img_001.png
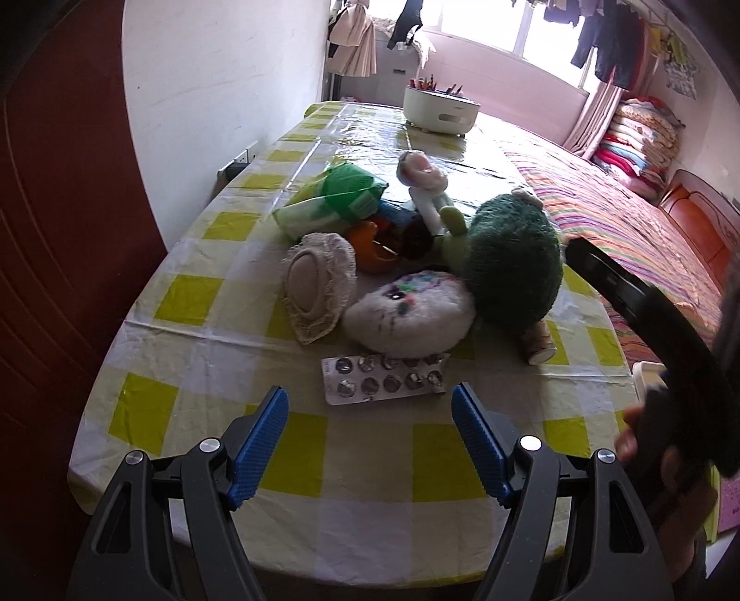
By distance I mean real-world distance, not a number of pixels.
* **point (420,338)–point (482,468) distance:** 0.10 m.
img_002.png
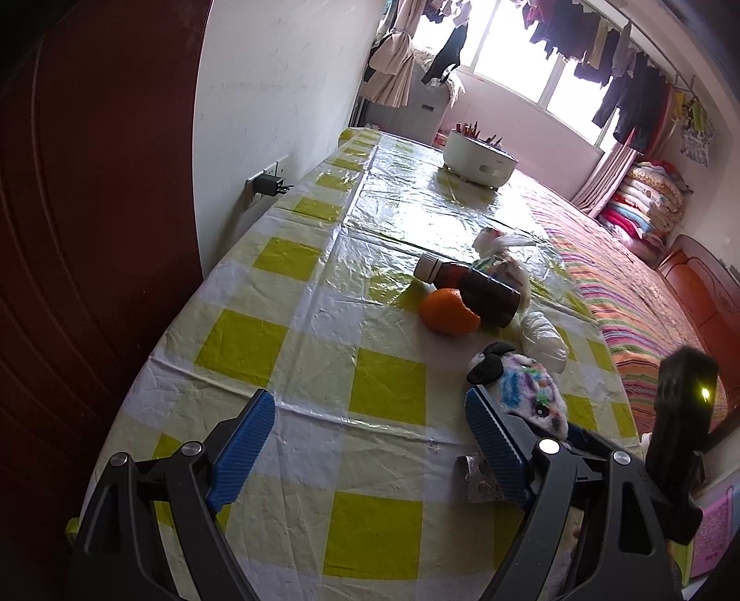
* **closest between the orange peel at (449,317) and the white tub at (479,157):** The orange peel.
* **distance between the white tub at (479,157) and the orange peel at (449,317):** 0.58 m.
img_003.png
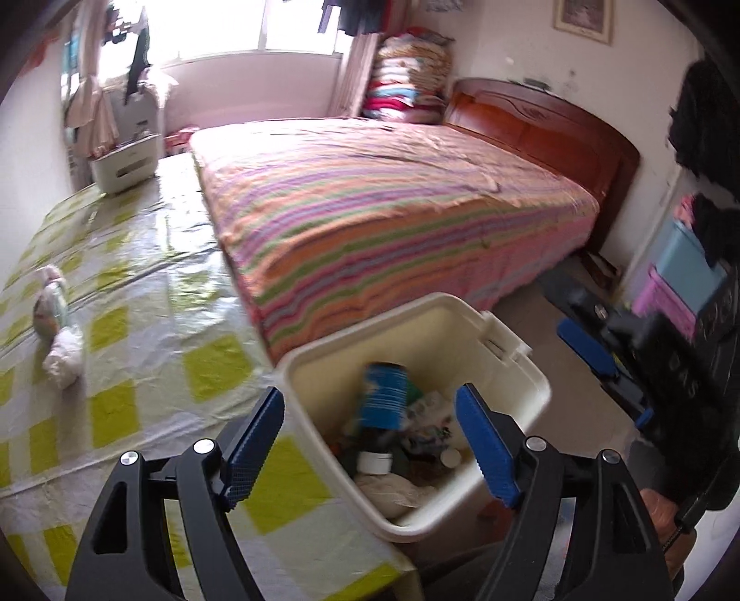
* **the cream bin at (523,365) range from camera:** 0.25 m.
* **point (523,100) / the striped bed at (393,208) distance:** 2.05 m.
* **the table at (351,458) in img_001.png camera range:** 0.16 m.
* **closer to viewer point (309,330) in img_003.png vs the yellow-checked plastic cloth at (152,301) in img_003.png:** The yellow-checked plastic cloth at (152,301) in img_003.png.
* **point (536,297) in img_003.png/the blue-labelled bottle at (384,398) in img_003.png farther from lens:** Point (536,297) in img_003.png.
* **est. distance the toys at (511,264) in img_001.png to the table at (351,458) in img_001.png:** 0.16 m.
